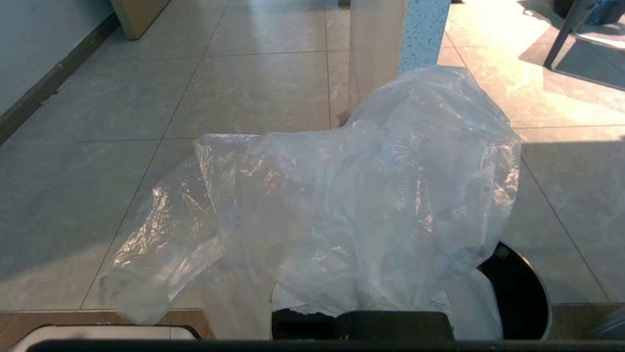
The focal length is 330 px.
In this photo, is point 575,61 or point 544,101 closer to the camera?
point 544,101

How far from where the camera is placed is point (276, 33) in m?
1.744

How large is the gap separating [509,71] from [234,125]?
1192mm

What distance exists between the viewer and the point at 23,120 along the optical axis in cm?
129.3

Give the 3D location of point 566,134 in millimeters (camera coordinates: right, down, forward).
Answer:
(885, -146, 1141)

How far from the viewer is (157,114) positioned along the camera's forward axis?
4.238 ft

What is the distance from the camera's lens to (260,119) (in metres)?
1.235

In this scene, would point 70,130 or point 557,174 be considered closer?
point 557,174

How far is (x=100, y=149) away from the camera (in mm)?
1165

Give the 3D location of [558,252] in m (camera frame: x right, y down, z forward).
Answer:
(0.636, 0.198, 0.846)

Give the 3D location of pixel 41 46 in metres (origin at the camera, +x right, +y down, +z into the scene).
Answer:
(-1.157, -0.553, 1.397)

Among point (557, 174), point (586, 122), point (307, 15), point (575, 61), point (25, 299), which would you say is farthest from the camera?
point (307, 15)

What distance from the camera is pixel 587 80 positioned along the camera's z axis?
1.350 metres

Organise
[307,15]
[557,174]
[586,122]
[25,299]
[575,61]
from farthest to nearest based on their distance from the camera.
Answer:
[307,15] → [575,61] → [586,122] → [557,174] → [25,299]

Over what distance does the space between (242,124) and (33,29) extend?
0.999m

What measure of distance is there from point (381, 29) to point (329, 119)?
2.556 feet

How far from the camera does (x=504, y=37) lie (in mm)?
1629

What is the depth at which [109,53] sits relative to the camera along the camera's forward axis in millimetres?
1680

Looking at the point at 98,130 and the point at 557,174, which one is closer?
the point at 557,174

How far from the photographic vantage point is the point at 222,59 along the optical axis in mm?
1574

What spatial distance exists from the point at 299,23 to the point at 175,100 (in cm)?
87.0

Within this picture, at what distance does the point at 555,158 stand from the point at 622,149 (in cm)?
24.1

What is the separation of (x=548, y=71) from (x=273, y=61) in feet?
3.984
